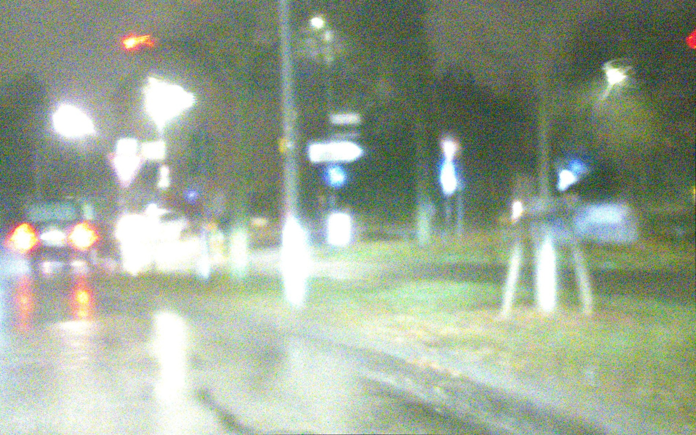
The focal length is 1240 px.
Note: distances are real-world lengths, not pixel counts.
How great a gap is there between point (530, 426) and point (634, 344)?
416cm

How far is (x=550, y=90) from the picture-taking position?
14.1m

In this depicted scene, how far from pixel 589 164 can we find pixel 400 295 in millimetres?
52014

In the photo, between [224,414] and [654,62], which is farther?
[654,62]

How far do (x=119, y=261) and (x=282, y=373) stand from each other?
16743mm

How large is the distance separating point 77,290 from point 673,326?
70.8 ft

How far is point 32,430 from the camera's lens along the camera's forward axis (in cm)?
863

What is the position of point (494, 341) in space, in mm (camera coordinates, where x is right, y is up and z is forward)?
(1512, -1292, 12608)

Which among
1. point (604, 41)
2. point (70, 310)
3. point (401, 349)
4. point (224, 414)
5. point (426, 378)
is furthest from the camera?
point (70, 310)

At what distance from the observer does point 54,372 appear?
11.4 meters

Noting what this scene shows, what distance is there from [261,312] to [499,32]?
4.99 metres

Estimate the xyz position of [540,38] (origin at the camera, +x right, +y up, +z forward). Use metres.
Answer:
(2.20, 1.96, 14.06)

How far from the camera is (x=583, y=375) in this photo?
33.2 ft

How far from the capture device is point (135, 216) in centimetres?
2750

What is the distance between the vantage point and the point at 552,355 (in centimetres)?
1169

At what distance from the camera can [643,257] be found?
2604 cm

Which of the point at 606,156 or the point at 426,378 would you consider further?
the point at 606,156

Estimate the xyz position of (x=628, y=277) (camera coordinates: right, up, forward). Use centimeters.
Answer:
(481, -108, 2115)

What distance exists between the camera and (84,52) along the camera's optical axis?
89.1 feet

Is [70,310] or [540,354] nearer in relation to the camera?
[540,354]

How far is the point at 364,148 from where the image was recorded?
1421 inches

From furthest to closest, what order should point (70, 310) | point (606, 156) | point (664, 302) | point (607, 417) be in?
point (606, 156) > point (70, 310) > point (664, 302) > point (607, 417)

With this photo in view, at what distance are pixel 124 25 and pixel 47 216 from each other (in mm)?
9461
